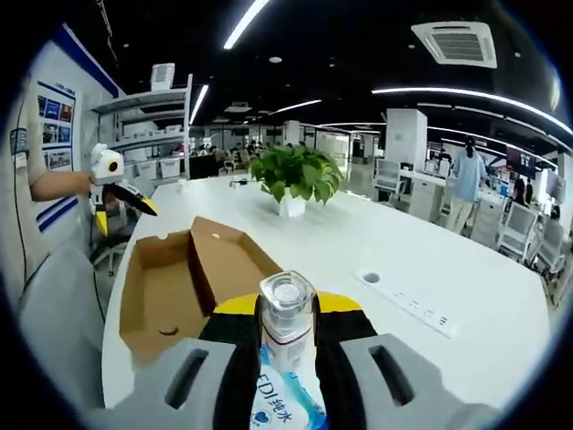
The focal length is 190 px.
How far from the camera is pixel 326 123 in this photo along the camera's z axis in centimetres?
547.8

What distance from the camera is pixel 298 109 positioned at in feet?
17.62

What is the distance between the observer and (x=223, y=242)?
0.46 m

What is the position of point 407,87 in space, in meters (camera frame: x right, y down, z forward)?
(2.440, -2.524, 2.615)

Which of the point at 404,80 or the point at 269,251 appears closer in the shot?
the point at 269,251

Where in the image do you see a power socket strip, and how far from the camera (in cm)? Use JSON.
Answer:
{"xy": [408, 305], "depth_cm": 29.9}

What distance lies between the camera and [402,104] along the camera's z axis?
152.55 inches

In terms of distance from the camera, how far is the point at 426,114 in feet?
12.49

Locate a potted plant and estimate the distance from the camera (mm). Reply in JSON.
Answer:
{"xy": [291, 178], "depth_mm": 662}

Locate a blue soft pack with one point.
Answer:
(281,404)

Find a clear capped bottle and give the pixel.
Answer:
(286,313)

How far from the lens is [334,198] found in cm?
105.2

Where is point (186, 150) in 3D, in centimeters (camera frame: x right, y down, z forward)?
(-119.0, -73.1, 192.4)

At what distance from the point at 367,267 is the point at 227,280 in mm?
341

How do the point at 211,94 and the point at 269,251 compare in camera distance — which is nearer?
the point at 269,251

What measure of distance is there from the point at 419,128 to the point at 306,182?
204.81 inches

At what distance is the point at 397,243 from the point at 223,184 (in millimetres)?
1241

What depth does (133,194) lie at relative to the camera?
28.8cm

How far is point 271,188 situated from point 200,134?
6.19m

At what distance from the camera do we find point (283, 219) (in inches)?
28.84

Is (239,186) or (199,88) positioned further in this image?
(199,88)
